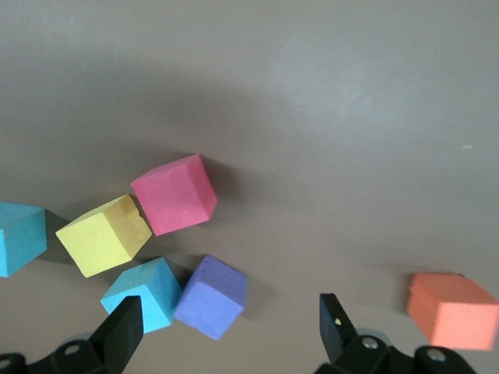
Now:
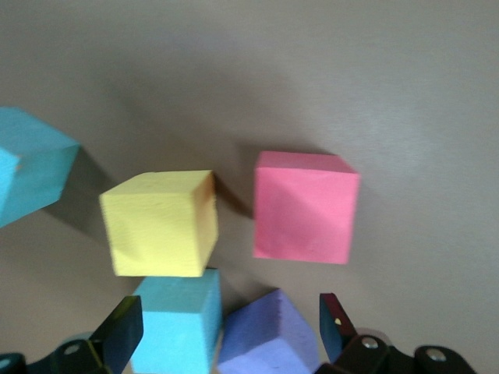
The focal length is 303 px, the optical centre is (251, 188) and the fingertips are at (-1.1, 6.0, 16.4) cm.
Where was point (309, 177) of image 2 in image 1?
[161, 177]
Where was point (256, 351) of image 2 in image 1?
[190, 296]
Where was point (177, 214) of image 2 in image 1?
[100, 227]
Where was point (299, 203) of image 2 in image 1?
[163, 194]
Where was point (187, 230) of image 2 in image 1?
[110, 234]
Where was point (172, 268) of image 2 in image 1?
[113, 260]
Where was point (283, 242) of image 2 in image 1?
[167, 220]
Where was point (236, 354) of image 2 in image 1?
[181, 302]
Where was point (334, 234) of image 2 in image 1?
[193, 204]
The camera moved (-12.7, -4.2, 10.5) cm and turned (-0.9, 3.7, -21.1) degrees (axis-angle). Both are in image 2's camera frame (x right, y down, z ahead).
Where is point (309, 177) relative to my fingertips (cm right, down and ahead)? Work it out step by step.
In image 1: (161, 177)
Lens distortion: small
Without the rotation = (161, 177) rotated by (0.9, -3.7, 21.1) degrees = (151, 136)
Parallax in x = 151 - 309 = -158 px
Pixels from centre = 151 - 251 = -100 px
Depth = (focal length * move right - pixels from centre * move ahead) / parallax = (303 * (-12.7) - (-100) * 10.5) / (-158) = (-3848.1 - (-1050)) / (-158) = -2798.1 / (-158) = 17.7 cm
Right of the camera = (x - centre x) * depth / focal length = (309 - 251) * 17.7 / 303 = 3.4 cm
Down from the camera = (y - centre y) * depth / focal length = (177 - 188) * 17.7 / 303 = -0.6 cm
From the fingertips = (right, down, depth) - fingertips = (3.4, -0.6, 17.7) - (-1.1, 6.0, 16.4) = (4.5, -6.6, 1.3) cm
Between the fingers? no
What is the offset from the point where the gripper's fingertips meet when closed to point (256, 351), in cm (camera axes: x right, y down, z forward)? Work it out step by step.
In image 1: (190, 296)
Lens distortion: small
Without the rotation = (190, 296) rotated by (0.9, -3.7, 21.1) degrees = (135, 260)
Parallax in x = 135 - 256 = -121 px
Pixels from centre = 135 - 251 = -116 px
Depth = (focal length * move right - pixels from centre * move ahead) / parallax = (303 * (-12.7) - (-116) * 10.5) / (-121) = (-3848.1 - (-1218)) / (-121) = -2630.1 / (-121) = 21.7 cm
Right of the camera = (x - centre x) * depth / focal length = (256 - 251) * 21.7 / 303 = 0.4 cm
Down from the camera = (y - centre y) * depth / focal length = (351 - 188) * 21.7 / 303 = 11.7 cm
From the fingertips = (right, down, depth) - fingertips = (0.4, 11.7, 21.7) - (-1.1, 6.0, 16.4) = (1.5, 5.7, 5.3) cm
Between the fingers? no
